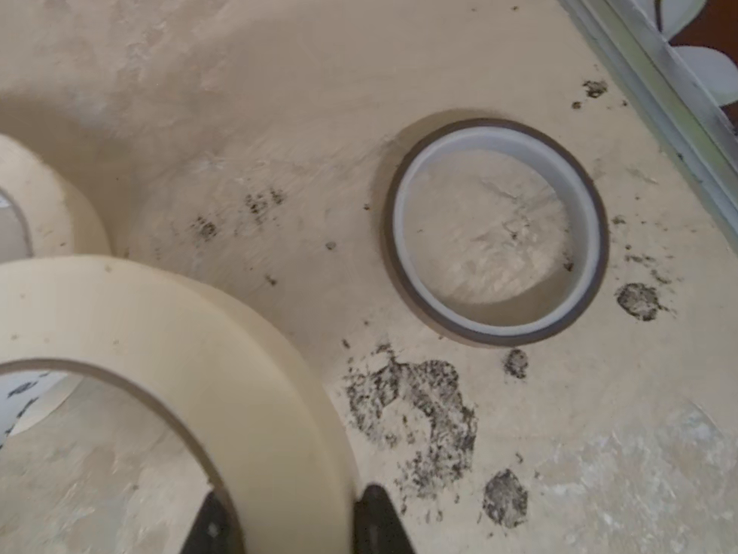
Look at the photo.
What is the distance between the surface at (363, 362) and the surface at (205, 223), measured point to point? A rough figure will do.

9cm

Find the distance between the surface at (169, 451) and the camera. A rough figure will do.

20cm

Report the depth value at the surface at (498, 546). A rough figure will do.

21cm

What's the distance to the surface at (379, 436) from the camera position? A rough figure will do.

22cm

